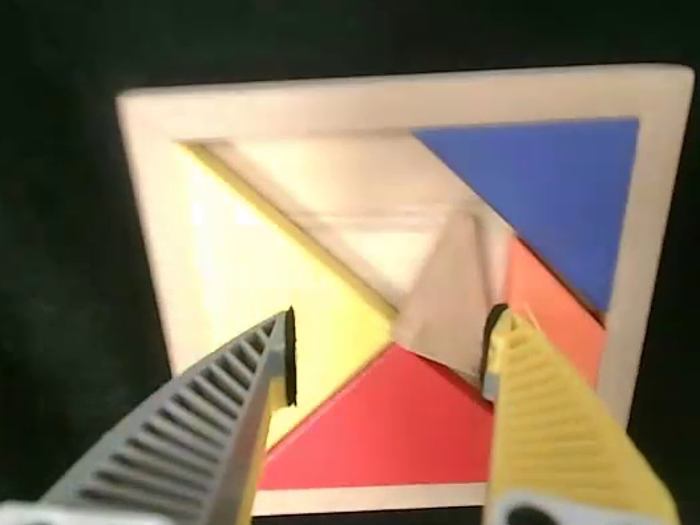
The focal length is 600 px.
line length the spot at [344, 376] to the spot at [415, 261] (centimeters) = 3.8
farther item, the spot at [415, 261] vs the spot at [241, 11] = spot at [415, 261]
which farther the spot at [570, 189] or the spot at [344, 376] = spot at [344, 376]
